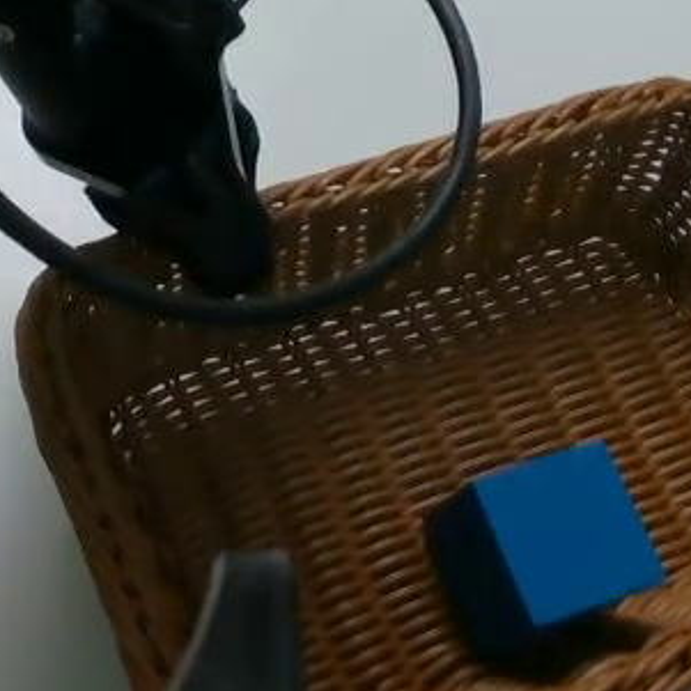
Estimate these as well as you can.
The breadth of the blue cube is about 0.07 m.
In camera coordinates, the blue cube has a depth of 0.44 m.
